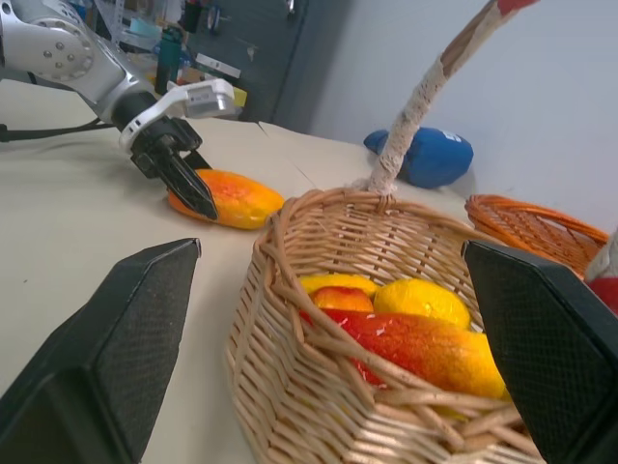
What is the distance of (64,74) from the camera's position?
1.017ft

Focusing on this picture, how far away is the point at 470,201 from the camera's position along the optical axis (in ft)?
1.807

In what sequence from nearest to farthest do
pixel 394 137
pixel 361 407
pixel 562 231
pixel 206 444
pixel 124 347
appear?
pixel 124 347
pixel 361 407
pixel 206 444
pixel 394 137
pixel 562 231

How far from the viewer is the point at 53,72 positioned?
30.3 centimetres

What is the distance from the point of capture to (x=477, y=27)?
8.34 inches

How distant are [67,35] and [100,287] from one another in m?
0.315

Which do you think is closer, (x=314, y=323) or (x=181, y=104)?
(x=314, y=323)

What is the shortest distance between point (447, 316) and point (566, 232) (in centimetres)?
42.7

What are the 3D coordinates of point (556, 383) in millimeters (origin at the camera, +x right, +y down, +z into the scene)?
(43, 26, 65)

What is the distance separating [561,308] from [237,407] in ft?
0.571

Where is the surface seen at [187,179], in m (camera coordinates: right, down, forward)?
(-0.103, -0.046, 0.334)

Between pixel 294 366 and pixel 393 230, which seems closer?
pixel 294 366

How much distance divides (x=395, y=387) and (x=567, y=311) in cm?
8.5

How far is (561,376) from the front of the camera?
64 mm

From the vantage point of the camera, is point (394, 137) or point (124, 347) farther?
point (394, 137)

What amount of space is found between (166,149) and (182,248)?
0.889ft

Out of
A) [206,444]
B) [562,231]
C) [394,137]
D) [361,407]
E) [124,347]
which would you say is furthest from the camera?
[562,231]

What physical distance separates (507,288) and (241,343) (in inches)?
5.71

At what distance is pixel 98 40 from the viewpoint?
0.321 meters

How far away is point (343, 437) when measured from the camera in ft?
0.481

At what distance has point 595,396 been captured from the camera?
5.7 centimetres

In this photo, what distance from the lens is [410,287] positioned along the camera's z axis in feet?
0.927

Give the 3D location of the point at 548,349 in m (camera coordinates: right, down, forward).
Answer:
(0.043, 0.021, 0.067)
